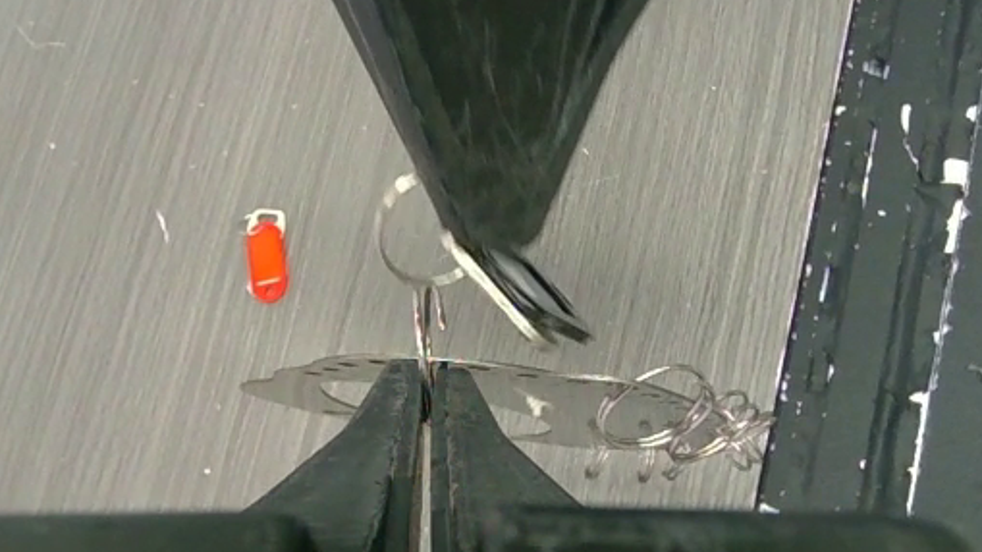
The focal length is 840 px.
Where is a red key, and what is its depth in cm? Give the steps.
Pixel: (267, 259)
Edges: (264, 209), (269, 303)
Span in pixels = √((269 - 264)² + (303 - 209)²) = 94 px
Physical span ≈ 5.9 cm
Distance = focal length · physical span / span in pixels = 840 · 5.9 / 94 = 52.7 cm
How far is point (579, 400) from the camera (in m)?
0.414
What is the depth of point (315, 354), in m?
0.472
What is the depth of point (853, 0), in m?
0.416
